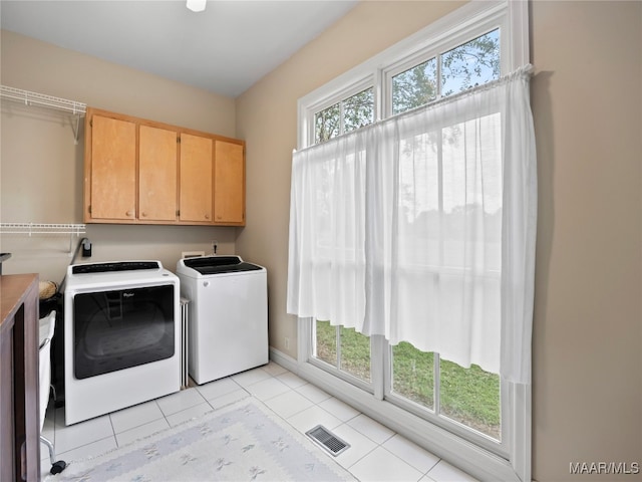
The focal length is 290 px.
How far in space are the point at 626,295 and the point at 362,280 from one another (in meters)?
1.24

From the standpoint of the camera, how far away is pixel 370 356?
213 cm

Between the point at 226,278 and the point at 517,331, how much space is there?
7.11 feet

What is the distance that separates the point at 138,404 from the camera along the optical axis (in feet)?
7.29

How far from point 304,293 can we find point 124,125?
2.15m

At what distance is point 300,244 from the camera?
245 cm

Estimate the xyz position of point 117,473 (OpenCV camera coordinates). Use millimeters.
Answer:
(-1064, 1216, 1541)

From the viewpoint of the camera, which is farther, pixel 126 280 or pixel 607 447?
pixel 126 280

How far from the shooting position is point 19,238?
238cm

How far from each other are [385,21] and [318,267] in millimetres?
1758

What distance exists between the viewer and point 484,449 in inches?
60.8

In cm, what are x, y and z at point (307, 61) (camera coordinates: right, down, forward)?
(-12, -156, 256)

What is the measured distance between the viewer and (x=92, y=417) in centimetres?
204

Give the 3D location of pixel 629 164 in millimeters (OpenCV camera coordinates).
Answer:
(1170, -291, 1116)

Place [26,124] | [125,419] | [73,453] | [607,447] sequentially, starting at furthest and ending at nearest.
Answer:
[26,124]
[125,419]
[73,453]
[607,447]

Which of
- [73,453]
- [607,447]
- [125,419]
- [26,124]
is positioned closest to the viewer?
[607,447]

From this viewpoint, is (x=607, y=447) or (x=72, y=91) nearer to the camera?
(x=607, y=447)

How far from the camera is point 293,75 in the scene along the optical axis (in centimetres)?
271

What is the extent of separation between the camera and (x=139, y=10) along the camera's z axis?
2156mm

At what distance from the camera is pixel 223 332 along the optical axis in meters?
2.60

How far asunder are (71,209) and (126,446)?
201cm

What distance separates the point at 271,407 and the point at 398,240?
1539 millimetres

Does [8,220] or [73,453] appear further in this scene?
[8,220]
